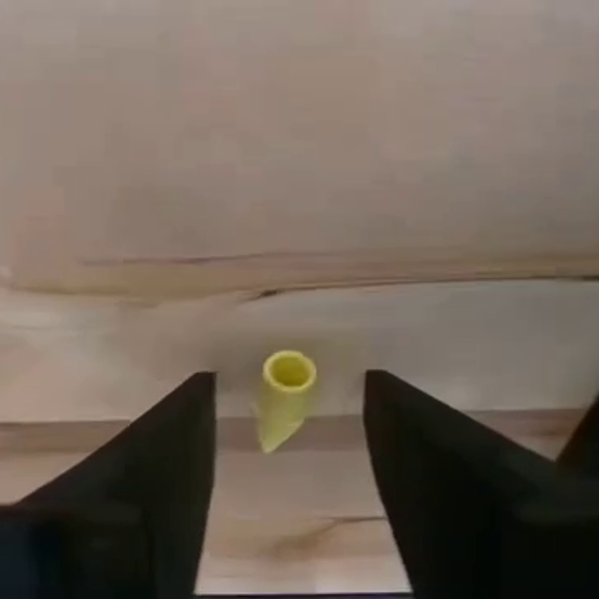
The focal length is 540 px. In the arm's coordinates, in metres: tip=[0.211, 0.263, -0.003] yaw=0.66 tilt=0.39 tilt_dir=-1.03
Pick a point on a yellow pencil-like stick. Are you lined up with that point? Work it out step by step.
Yellow pencil-like stick: at (290, 371)
Where the gripper would land: (298, 389)
Error right in the picture ≈ -0.002 m
Error up in the picture ≈ 0.000 m
Picture right, in the arm's axes = (cos(yaw), sin(yaw)) = (cos(0.66), sin(0.66)) = (0.790, 0.613)
Picture up, in the arm's axes = (-sin(yaw), cos(yaw)) = (-0.613, 0.790)
Move = error right · picture right + error up · picture up = -0.002 · (0.790, 0.613) + 0.000 · (-0.613, 0.790) = (-0.002, -0.001) m
Target = tip + move = (0.211, 0.263) + (-0.002, -0.001) = (0.209, 0.262) m
Length of the move = √((-0.002)² + (-0.001)²) = 0.002 m
Lined up (within 0.02 m)? 0.002 < 0.02, so yes
